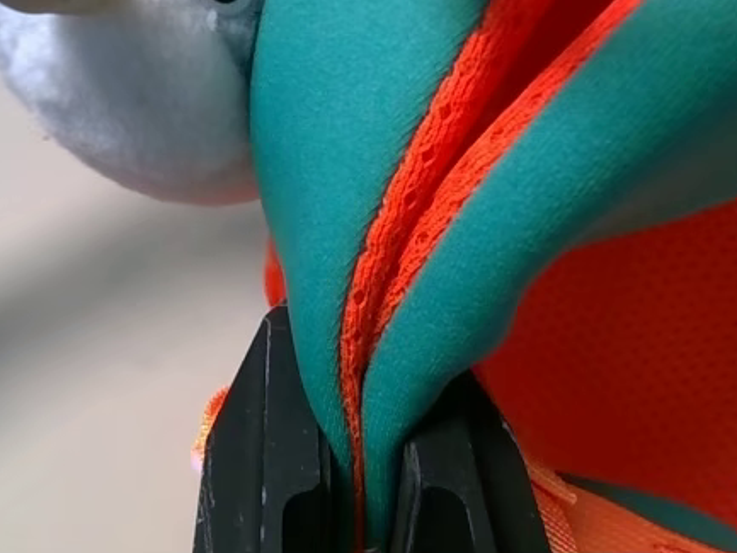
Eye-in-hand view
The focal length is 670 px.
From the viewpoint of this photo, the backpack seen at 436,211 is eight centimetres away.
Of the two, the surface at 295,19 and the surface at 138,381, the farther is the surface at 138,381.
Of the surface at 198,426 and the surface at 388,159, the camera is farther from the surface at 198,426.
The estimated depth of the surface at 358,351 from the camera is nine centimetres.
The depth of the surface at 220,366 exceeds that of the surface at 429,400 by twenty-two centimetres.
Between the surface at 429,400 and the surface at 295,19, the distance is six centimetres.
